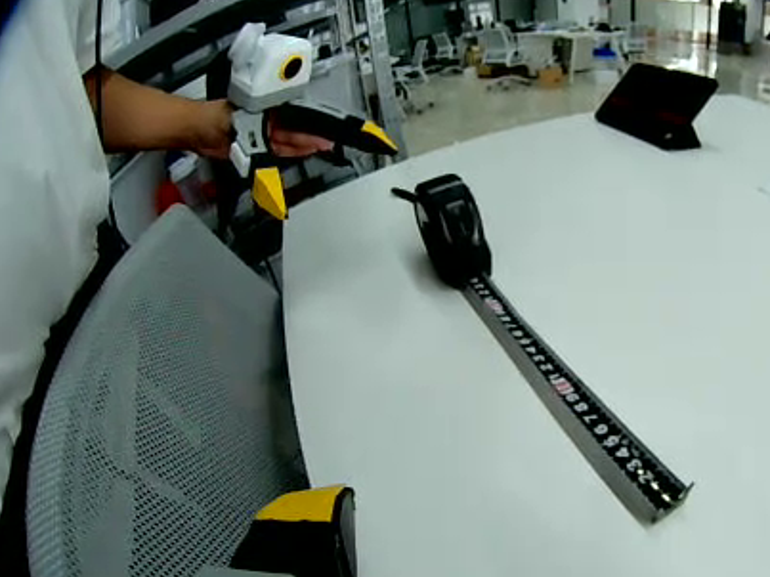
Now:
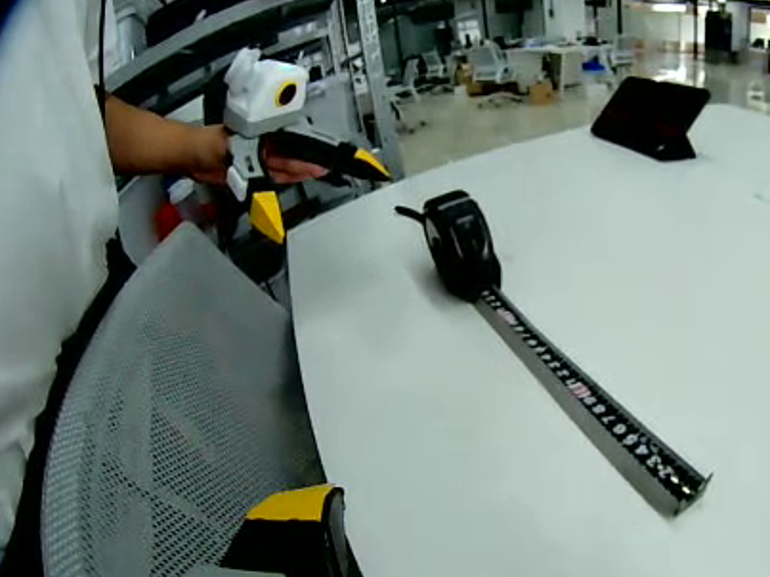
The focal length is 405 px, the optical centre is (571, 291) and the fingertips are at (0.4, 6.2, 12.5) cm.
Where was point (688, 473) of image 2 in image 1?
[668, 480]
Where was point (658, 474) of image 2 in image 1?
[637, 480]
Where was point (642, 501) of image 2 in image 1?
[622, 507]
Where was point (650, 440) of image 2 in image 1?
[632, 442]
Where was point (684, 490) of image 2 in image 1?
[664, 497]
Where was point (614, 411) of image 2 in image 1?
[596, 410]
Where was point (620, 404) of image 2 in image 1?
[602, 402]
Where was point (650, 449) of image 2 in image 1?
[631, 452]
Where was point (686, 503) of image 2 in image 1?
[665, 512]
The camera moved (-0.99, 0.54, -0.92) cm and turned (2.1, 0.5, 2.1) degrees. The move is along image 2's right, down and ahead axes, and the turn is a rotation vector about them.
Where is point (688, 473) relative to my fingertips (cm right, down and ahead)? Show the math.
Match in image 1: (668, 480)
Lens distortion: large, but it mostly cancels out here
Corrected for the turn = (668, 480) rotated by (-2.1, -0.5, -2.1) degrees = (673, 494)
Parallax in y = 494 - 473 = 21 px
Pixels from centre = 494 - 291 = 203 px
Depth = (focal length * move down - pixels from centre * move ahead) / parallax = (405 * 0.54 - 203 * (-0.92)) / 21 = (218.7 - (-186.76)) / 21 = 405.46 / 21 = 19.3 cm
Right of the camera ≈ 6.2 cm
Down from the camera ≈ 9.6 cm
From the fingertips = (right, down, depth) - fingertips = (6.2, 9.6, 19.3) - (0.4, 6.2, 12.5) = (5.8, 3.4, 6.8) cm
If I closed now, would that point be between the fingertips? no
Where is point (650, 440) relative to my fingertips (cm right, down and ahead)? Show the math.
Match in image 1: (632, 442)
Lens distortion: small
Corrected for the turn = (632, 442) rotated by (-2.1, -0.5, -2.1) degrees = (635, 457)
Parallax in y = 457 - 440 = 17 px
Pixels from centre = 457 - 291 = 166 px
Depth = (focal length * move down - pixels from centre * move ahead) / parallax = (405 * 0.54 - 166 * (-0.92)) / 17 = (218.7 - (-152.72)) / 17 = 371.42 / 17 = 21.8 cm
Right of the camera ≈ 4.5 cm
Down from the camera ≈ 8.5 cm
From the fingertips = (right, down, depth) - fingertips = (4.5, 8.5, 21.8) - (0.4, 6.2, 12.5) = (4.1, 2.3, 9.3) cm
If I closed now, would that point be between the fingertips? no
